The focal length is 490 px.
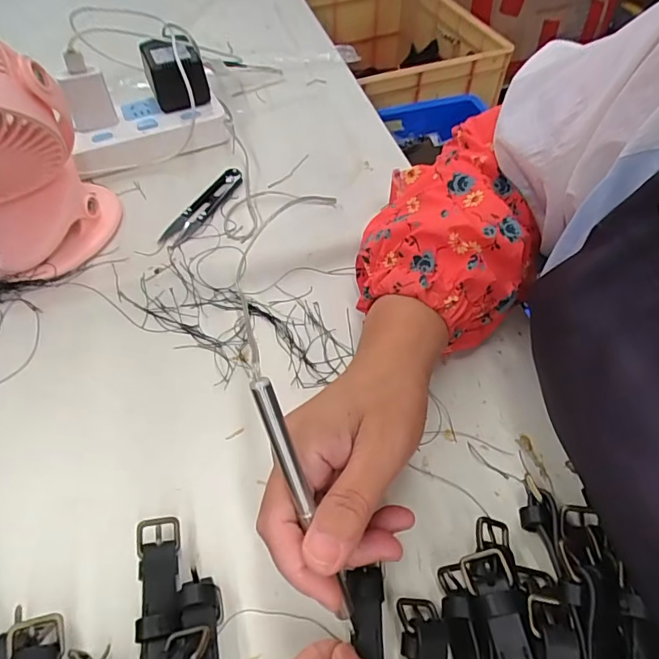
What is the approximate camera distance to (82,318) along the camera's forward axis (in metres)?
0.348

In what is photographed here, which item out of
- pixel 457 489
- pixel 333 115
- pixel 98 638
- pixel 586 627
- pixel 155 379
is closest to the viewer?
pixel 586 627

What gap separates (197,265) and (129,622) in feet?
0.763

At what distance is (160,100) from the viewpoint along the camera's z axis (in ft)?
1.459

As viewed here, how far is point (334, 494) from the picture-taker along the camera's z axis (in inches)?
8.44

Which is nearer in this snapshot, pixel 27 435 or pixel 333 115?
pixel 27 435

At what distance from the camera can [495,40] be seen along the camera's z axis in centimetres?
131.3

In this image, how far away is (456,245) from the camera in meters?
0.295

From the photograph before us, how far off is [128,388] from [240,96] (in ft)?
1.146

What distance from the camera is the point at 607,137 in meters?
0.234

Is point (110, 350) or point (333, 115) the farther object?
point (333, 115)

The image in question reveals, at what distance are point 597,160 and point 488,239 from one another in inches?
2.92

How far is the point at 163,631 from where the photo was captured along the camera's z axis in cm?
23.5

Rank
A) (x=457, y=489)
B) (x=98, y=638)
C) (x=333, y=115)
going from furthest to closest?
1. (x=333, y=115)
2. (x=457, y=489)
3. (x=98, y=638)

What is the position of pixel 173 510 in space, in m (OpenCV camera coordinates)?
(-0.090, 0.104, 0.283)

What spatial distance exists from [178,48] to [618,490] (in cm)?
46.0

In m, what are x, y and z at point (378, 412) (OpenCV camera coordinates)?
(0.023, 0.039, 0.233)

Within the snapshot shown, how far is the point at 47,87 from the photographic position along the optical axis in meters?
0.284

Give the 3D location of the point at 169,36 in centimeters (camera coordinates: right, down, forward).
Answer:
(-14.1, -25.9, 43.4)

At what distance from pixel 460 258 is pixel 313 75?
1.138 ft

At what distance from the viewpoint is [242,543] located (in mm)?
276

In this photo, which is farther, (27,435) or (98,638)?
(27,435)

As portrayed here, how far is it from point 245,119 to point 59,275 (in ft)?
0.805
